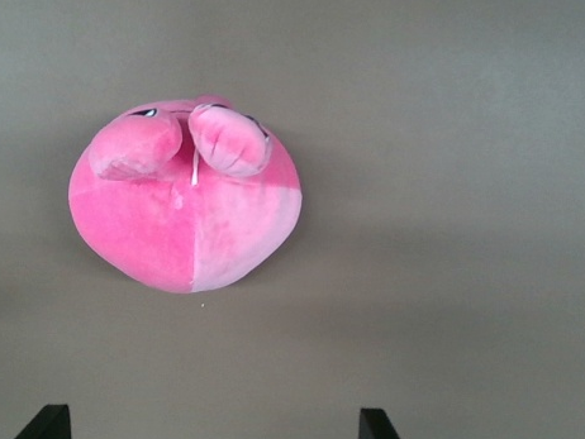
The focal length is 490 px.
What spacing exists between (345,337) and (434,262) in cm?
12.0

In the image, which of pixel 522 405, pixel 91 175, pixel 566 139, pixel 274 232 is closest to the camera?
pixel 91 175

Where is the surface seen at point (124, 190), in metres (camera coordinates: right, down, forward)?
(-0.116, -0.020, 0.332)

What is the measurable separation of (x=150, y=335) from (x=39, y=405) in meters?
0.141

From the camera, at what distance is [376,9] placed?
1.516ft

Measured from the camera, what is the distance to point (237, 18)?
446mm

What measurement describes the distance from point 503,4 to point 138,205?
384 mm

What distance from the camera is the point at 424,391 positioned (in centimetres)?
54.0

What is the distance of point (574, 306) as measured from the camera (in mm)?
545

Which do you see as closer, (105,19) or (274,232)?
(274,232)

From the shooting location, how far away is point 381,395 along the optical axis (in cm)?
53.4

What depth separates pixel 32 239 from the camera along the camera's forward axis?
453 mm

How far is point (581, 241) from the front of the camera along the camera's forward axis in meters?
0.532

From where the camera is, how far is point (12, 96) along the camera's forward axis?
0.429m

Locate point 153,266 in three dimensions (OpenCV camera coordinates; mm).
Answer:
(-103, 35, 357)

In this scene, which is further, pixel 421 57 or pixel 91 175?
pixel 421 57

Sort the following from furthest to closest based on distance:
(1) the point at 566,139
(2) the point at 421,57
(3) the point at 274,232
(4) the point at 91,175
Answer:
(1) the point at 566,139, (2) the point at 421,57, (3) the point at 274,232, (4) the point at 91,175

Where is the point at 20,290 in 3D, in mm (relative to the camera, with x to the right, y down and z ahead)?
(-269, 70, 460)

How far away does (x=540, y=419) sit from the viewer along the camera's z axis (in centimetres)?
56.6

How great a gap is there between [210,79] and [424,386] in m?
0.391

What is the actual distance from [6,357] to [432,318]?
1.453 feet

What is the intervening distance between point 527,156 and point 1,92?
50.4 centimetres

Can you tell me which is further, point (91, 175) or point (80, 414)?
point (80, 414)
